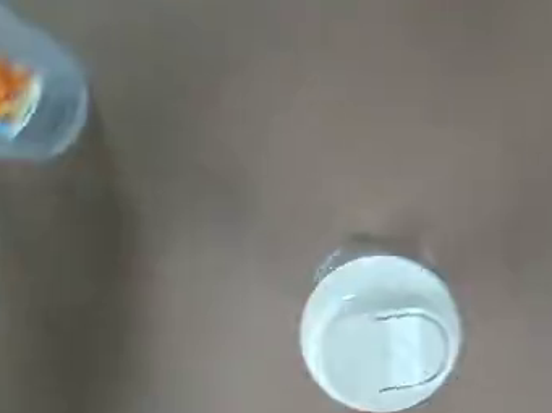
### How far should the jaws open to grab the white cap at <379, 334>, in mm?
My estimate is 56 millimetres.

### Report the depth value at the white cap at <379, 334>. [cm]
The depth is 20.2 centimetres.

